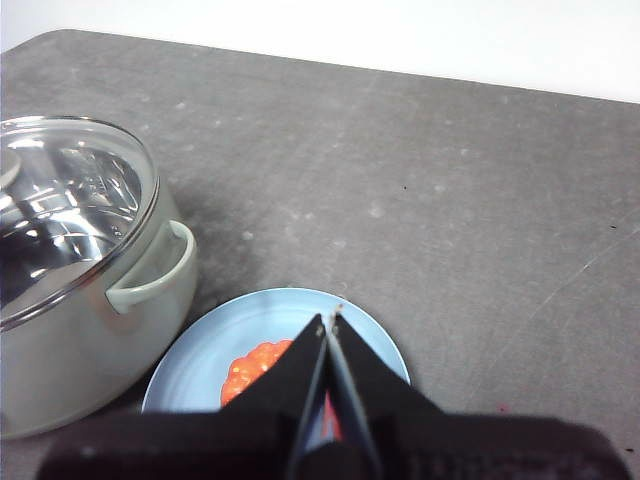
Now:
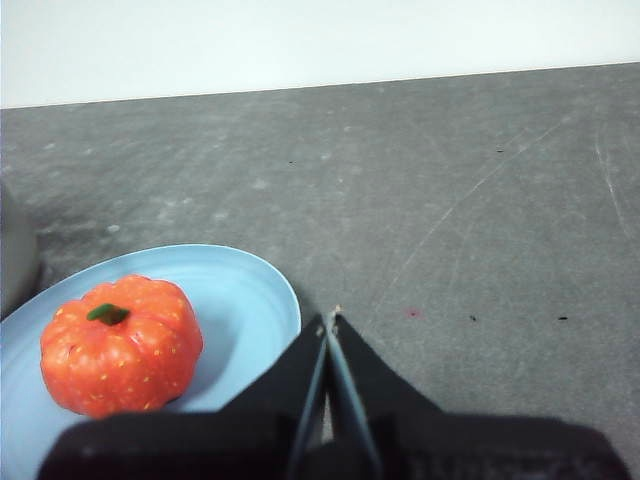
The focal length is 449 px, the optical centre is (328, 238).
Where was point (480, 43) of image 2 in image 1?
[624, 70]
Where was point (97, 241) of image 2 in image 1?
[234, 247]
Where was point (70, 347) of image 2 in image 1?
hidden
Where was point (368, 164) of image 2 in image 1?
[480, 211]
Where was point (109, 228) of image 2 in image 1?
[244, 234]
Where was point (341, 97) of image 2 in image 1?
[462, 101]
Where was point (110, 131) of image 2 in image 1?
[235, 98]
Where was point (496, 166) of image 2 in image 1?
[606, 248]
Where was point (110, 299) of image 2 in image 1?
hidden
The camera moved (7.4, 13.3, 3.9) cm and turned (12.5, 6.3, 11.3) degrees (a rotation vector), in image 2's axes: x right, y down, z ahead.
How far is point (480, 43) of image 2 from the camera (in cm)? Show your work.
Same point in image 1: (624, 70)
Lens distortion: small
With the camera's turn undone = (624, 70) rotated by (-12.5, -6.3, -11.3) degrees = (518, 138)
Disparity in y = 138 - 43 = 95 px
Pixels from centre = 138 - 238 = -100 px
Depth = (focal length × move down - pixels from centre × move ahead) / disparity = (449 × 13.3 - (-100) × 3.9) / 95 = (5971.7 - (-390)) / 95 = 6361.7 / 95 = 67.0 cm
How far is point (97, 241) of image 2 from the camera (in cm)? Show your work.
Same point in image 1: (234, 247)
Lens distortion: small
With the camera's turn undone = (234, 247) rotated by (-12.5, -6.3, -11.3) degrees = (191, 373)
Disparity in y = 373 - 241 = 132 px
Pixels from centre = 373 - 238 = 135 px
Depth = (focal length × move down - pixels from centre × move ahead) / disparity = (449 × 13.3 - 135 × 3.9) / 132 = (5971.7 - 526.5) / 132 = 5445.2 / 132 = 41.3 cm
